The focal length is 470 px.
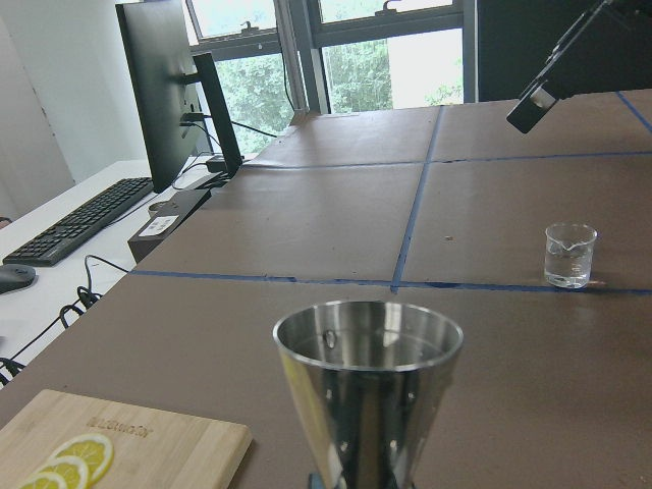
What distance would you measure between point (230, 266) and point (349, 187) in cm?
28.6

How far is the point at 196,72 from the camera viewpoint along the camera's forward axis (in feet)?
3.400

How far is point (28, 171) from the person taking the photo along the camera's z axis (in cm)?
216.3

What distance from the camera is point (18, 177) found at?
219.3 centimetres

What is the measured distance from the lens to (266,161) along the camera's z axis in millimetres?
1054

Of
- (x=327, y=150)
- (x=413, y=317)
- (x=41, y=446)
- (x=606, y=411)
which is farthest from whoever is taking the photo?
(x=327, y=150)

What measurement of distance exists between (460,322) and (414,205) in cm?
29.3

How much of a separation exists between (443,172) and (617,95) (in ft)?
1.822

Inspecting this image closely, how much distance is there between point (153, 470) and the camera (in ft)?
1.240

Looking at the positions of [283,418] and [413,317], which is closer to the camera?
[413,317]

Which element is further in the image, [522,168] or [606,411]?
[522,168]

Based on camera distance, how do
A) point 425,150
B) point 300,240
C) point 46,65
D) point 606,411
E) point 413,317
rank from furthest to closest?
point 46,65
point 425,150
point 300,240
point 606,411
point 413,317

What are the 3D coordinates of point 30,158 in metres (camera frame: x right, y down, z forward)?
(-1.329, -0.398, 2.117)

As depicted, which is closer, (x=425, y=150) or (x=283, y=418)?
(x=283, y=418)

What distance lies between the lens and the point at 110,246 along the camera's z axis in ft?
3.398

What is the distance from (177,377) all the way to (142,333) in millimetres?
104

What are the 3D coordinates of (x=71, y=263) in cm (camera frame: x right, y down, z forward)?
(-53.6, 3.4, 99.6)

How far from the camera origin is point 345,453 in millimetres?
197

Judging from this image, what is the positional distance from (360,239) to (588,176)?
0.384 metres

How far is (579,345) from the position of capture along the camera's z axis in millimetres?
447

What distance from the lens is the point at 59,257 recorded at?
1015 mm

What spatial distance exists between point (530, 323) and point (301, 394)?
358mm

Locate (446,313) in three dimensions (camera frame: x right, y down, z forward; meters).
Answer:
(0.131, 0.072, 0.517)
